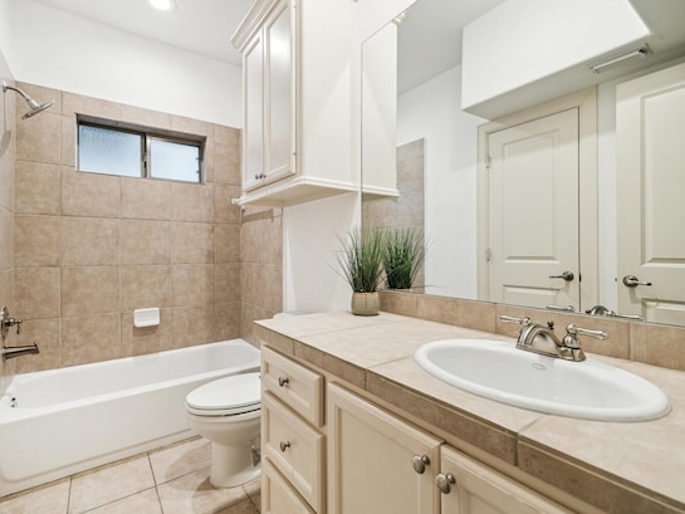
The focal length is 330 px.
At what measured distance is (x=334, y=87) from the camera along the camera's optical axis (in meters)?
1.53

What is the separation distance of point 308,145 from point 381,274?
0.66 m

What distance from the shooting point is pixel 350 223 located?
5.40 feet

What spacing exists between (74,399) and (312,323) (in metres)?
2.03

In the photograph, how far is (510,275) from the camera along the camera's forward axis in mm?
1112

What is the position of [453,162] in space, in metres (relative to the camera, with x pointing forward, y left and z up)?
(1.29, -0.42, 0.36)

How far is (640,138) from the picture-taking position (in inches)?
33.7

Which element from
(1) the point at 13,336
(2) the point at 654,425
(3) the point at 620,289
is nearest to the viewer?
(2) the point at 654,425

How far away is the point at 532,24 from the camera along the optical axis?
106 centimetres

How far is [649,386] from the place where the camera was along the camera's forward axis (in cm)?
65

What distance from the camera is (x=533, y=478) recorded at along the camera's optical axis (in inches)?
19.1

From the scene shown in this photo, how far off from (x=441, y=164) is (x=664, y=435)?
1.05 metres

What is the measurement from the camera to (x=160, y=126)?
8.18 feet

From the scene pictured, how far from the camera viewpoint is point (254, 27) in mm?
1694

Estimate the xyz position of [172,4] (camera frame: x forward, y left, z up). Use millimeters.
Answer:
(2078, 1107, 1641)

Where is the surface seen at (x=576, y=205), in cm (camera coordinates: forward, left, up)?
(97, -65, 15)

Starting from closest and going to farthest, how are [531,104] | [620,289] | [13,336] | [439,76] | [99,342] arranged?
[620,289], [531,104], [439,76], [13,336], [99,342]

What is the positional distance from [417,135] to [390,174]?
0.66 feet

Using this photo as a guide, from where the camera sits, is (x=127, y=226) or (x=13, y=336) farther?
(x=127, y=226)

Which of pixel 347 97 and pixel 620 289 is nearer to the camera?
pixel 620 289

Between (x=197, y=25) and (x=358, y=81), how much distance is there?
1526 millimetres

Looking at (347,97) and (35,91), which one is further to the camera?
(35,91)

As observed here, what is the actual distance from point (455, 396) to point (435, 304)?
70cm
